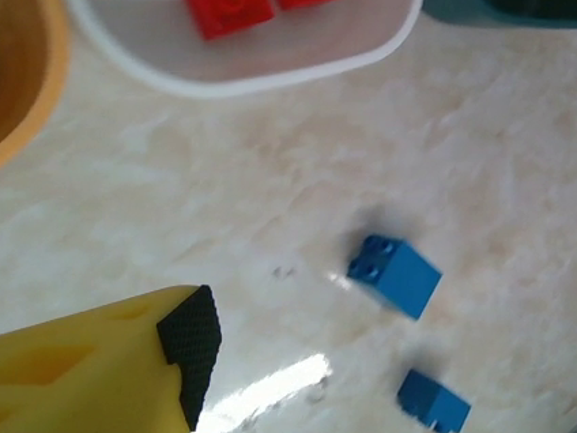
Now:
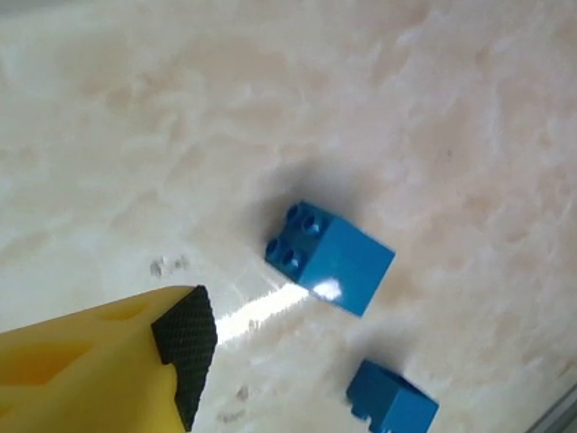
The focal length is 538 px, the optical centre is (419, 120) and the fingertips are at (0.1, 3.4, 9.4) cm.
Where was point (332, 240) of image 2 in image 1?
[399, 259]
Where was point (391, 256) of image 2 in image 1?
[438, 277]
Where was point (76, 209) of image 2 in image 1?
[233, 224]
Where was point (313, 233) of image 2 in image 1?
[386, 253]
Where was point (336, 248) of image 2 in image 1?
[401, 266]
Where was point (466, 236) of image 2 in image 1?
[488, 276]
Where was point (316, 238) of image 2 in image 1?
[388, 257]
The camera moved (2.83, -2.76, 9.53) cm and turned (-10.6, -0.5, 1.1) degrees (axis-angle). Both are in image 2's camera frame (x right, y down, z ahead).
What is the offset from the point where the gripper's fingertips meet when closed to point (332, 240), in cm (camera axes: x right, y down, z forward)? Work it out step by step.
Match in image 1: (399, 259)
Lens distortion: small
Corrected for the turn = (399, 259) rotated by (10.6, 0.5, -1.1) degrees = (406, 157)
Shift in y = 157 - 240 = -83 px
Pixels from centre = 157 - 120 = 37 px
Depth = (focal length * move down - pixels from centre * move ahead) / shift = (538 * (-2.76) - 37 * 9.53) / (-83) = (-1484.88 - 352.61) / (-83) = -1837.49 / (-83) = 22.1 cm
Right of the camera = (x - centre x) * depth / focal length = (332 - 419) * 22.1 / 538 = -3.6 cm
Down from the camera = (y - centre y) * depth / focal length = (240 - 120) * 22.1 / 538 = 4.9 cm
Offset = (right, down, depth) - fingertips = (-3.6, 4.9, 22.1) - (0.1, 3.4, 9.4) = (-3.7, 1.5, 12.7) cm
Between the fingers? no
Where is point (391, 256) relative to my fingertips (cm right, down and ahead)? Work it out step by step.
Match in image 1: (438, 277)
Lens distortion: small
Corrected for the turn = (438, 277) rotated by (10.6, 0.5, -1.1) degrees = (444, 173)
Shift in y = 173 - 256 = -83 px
Pixels from centre = 173 - 120 = 53 px
Depth = (focal length * move down - pixels from centre * move ahead) / shift = (538 * (-2.76) - 53 * 9.53) / (-83) = (-1484.88 - 505.09) / (-83) = -1989.97 / (-83) = 24.0 cm
Right of the camera = (x - centre x) * depth / focal length = (391 - 419) * 24.0 / 538 = -1.2 cm
Down from the camera = (y - centre y) * depth / focal length = (256 - 120) * 24.0 / 538 = 6.1 cm
Offset = (right, down, depth) - fingertips = (-1.2, 6.1, 24.0) - (0.1, 3.4, 9.4) = (-1.3, 2.7, 14.6) cm
Between the fingers? no
